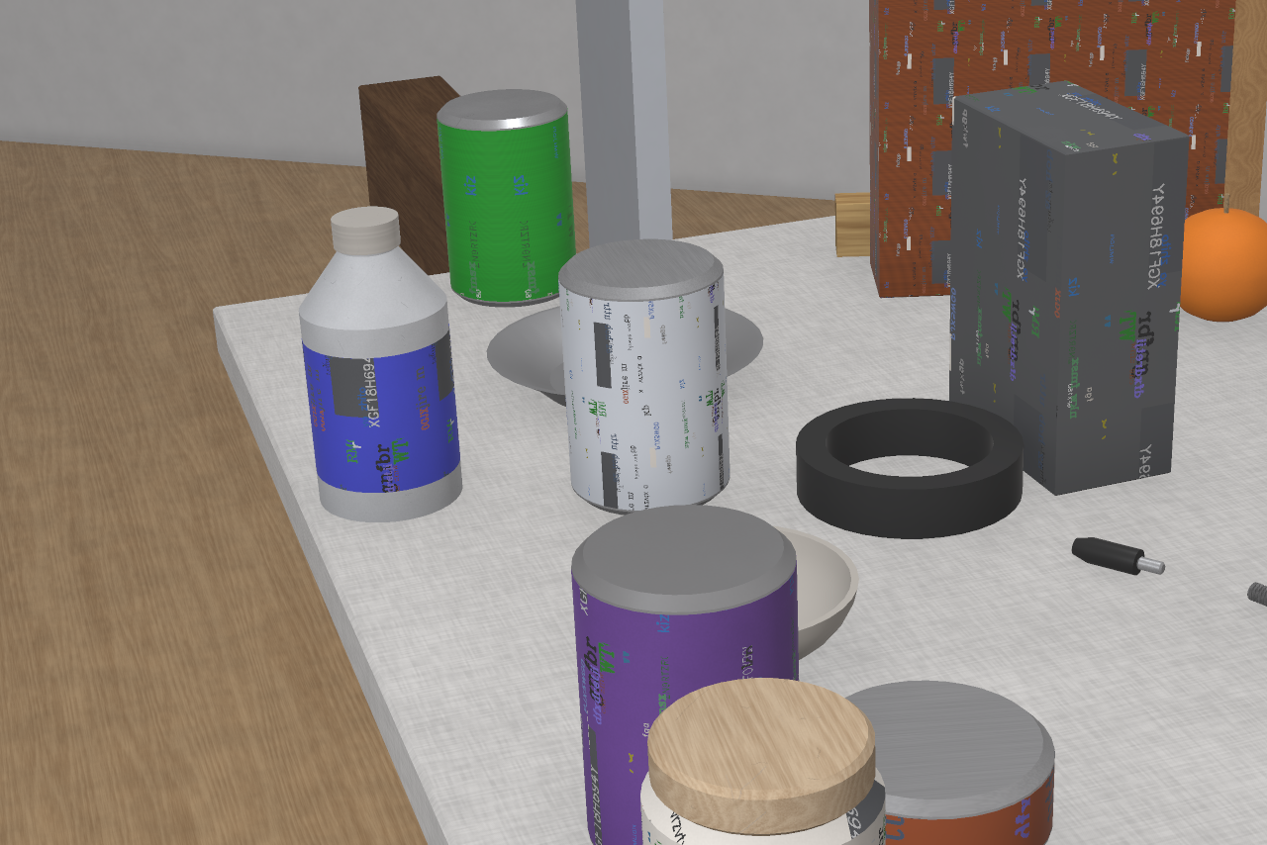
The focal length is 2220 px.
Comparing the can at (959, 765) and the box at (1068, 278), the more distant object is the box.
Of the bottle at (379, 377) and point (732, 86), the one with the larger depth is point (732, 86).
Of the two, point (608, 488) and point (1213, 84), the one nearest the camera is point (608, 488).
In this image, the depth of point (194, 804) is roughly 99in.
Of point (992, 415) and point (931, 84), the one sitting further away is point (931, 84).
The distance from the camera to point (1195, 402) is 43in.
